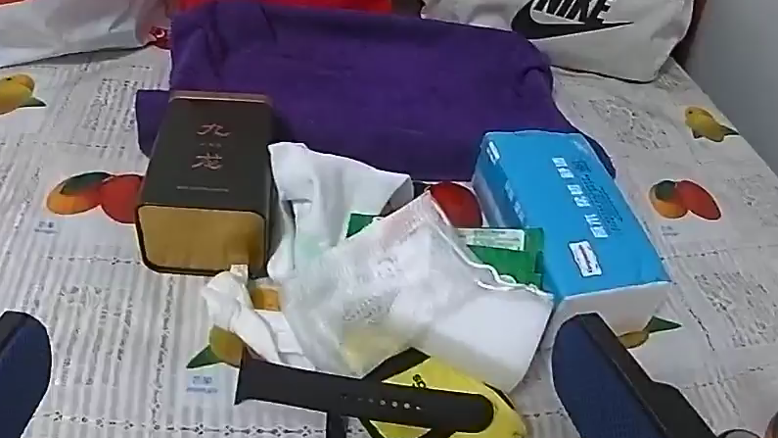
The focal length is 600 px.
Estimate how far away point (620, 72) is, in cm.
62.1
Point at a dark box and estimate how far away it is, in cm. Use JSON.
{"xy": [206, 185], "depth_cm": 35.6}
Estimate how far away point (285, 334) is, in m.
0.332
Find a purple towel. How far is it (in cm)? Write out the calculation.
Pixel: (363, 76)
Edges: (170, 60), (571, 123)
Span in the image = √((571 − 170)² + (123 − 60)²) = 406 px
Actual span ≈ 35.7 cm
Depth = focal length × actual span / span in the image = 600 × 35.7 / 406 = 52.8 cm
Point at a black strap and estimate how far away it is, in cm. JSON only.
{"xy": [363, 400], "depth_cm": 28.6}
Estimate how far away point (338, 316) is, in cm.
32.3
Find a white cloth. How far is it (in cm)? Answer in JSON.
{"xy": [334, 185], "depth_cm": 38.0}
